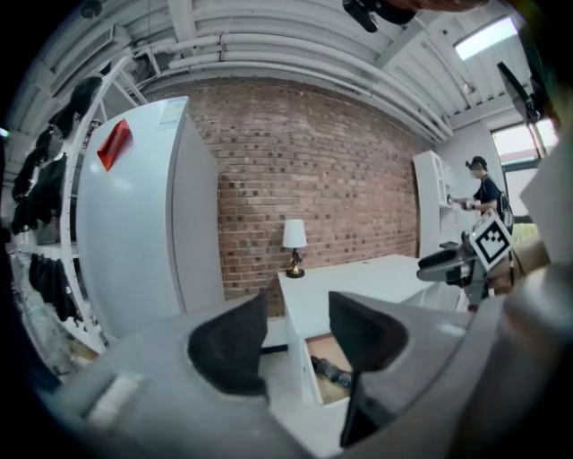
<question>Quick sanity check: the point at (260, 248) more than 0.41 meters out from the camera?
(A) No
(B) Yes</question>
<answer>(B)</answer>
